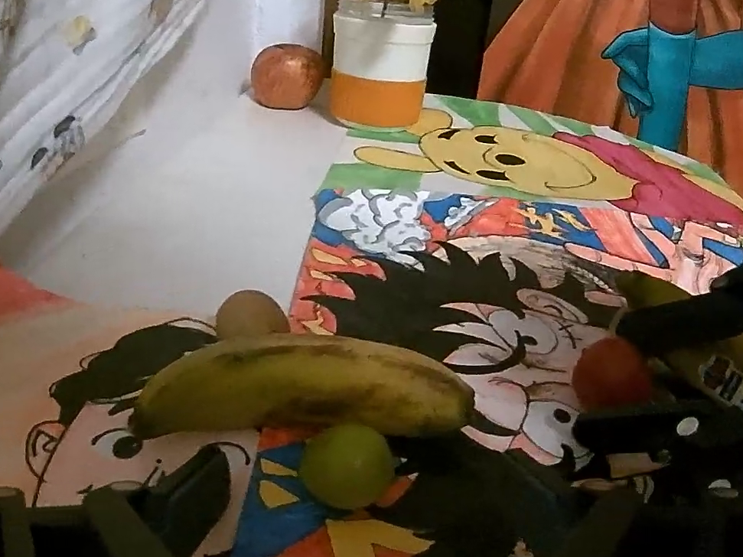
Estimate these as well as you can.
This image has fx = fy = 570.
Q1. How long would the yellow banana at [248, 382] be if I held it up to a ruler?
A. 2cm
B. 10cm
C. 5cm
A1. B

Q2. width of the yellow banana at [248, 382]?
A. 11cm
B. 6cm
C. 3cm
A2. C

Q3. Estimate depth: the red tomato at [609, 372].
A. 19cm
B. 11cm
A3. A

